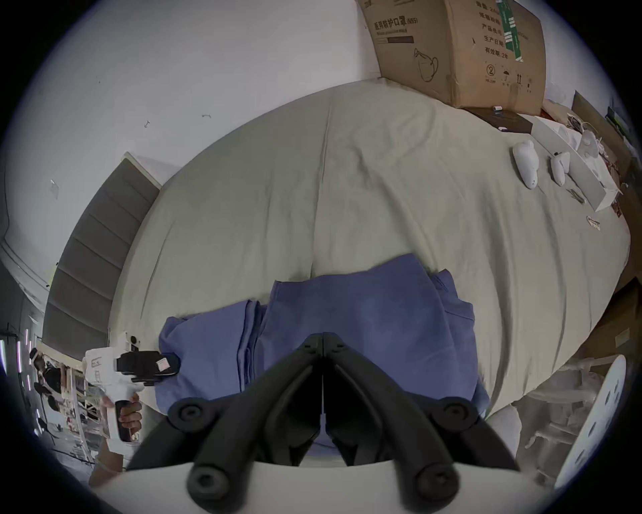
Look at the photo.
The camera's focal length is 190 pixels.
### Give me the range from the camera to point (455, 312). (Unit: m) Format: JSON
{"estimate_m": 0.142}

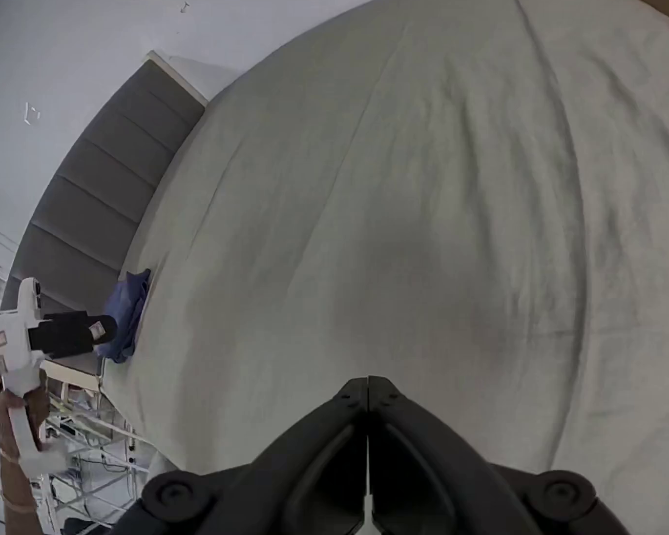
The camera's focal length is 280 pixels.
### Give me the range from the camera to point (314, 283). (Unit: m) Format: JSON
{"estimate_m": 0.234}

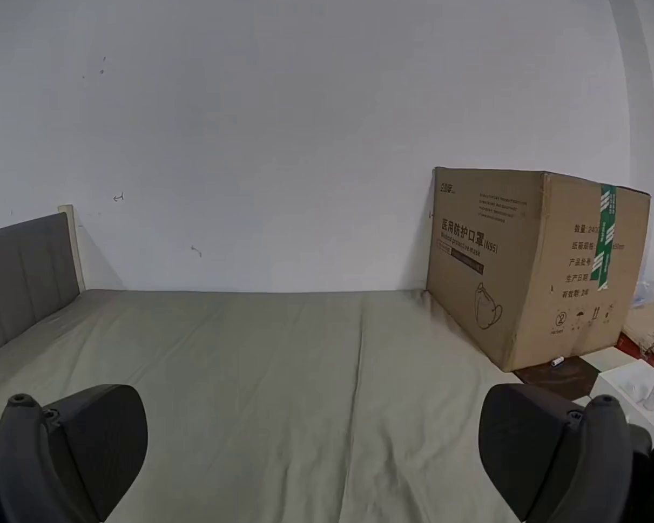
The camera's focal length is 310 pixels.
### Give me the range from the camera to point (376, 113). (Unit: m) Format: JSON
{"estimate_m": 1.034}

